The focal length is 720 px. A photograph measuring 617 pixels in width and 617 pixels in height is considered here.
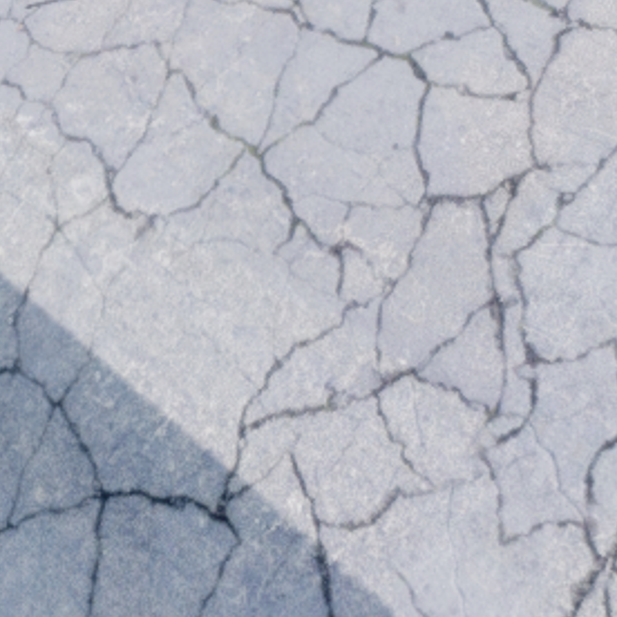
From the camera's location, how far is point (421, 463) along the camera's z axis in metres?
3.78

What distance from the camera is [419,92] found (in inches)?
167

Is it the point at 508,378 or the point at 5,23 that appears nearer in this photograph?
the point at 508,378

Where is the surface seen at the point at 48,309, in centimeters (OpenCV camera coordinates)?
(-168, 0, 450)

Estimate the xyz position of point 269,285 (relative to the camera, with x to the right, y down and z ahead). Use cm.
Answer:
(-24, -16, 418)

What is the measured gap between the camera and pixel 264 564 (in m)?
3.84

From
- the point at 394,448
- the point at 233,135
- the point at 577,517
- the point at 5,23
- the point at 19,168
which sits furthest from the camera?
the point at 5,23

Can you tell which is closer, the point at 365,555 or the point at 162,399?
the point at 365,555

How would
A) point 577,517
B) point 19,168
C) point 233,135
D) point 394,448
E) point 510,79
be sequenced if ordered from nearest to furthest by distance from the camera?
point 577,517, point 394,448, point 510,79, point 233,135, point 19,168

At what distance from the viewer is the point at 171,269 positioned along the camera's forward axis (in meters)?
4.36

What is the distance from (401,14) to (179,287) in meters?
2.22

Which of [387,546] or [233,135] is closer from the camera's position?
[387,546]

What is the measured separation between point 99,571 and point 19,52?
147 inches

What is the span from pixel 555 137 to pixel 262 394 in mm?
2099

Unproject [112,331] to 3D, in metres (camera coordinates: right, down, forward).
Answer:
(-1.20, 0.13, 4.35)

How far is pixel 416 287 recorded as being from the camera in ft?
13.1

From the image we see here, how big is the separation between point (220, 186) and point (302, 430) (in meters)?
1.52

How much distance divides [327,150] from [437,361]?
1360 mm

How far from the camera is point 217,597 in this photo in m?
3.85

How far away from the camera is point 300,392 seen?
400cm

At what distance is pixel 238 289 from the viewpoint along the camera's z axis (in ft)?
13.8

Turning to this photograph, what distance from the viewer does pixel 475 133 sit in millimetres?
4108

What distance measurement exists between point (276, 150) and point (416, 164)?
2.82 ft
